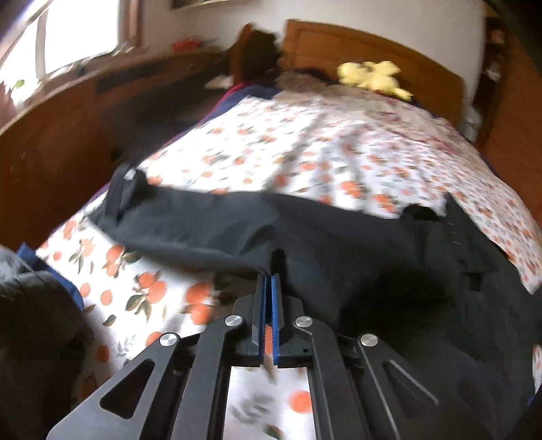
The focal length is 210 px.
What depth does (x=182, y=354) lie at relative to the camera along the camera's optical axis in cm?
6.1

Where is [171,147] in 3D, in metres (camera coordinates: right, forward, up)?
(-0.226, 0.417, 0.186)

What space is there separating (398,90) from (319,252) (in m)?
1.379

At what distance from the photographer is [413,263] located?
0.196 m

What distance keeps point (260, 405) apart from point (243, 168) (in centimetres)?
34.1

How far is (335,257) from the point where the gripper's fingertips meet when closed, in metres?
0.059

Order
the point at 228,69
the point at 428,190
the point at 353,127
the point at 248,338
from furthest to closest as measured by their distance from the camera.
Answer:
the point at 228,69 → the point at 353,127 → the point at 428,190 → the point at 248,338

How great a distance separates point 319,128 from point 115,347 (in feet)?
1.931

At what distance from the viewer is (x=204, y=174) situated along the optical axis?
336 mm

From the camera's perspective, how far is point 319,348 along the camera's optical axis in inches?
2.39

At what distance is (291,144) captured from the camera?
0.382m

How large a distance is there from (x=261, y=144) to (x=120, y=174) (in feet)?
0.966

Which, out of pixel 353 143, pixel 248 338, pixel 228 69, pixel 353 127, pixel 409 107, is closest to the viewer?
pixel 248 338

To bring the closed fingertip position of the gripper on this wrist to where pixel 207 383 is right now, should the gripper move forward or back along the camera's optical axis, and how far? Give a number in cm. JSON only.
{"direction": "back", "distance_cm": 8.6}

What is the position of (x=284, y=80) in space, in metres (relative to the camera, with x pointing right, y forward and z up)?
(0.079, 0.948, 0.823)

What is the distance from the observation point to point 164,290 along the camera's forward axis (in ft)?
0.615

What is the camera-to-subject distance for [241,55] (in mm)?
646

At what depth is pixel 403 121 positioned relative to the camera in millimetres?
819

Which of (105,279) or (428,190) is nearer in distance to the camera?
(105,279)

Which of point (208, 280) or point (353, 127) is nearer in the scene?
point (208, 280)

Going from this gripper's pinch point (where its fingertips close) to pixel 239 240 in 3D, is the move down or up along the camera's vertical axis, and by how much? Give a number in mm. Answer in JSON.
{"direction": "up", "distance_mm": 24}

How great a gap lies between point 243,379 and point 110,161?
37.58 inches

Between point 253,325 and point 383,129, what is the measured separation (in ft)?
2.590

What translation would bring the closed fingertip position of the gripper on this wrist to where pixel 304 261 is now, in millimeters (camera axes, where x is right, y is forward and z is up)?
(26, 26, 9)

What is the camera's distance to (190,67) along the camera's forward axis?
924mm

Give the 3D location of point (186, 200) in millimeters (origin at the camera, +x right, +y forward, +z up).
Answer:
(-93, 218, 30)

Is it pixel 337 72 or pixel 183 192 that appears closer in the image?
pixel 183 192
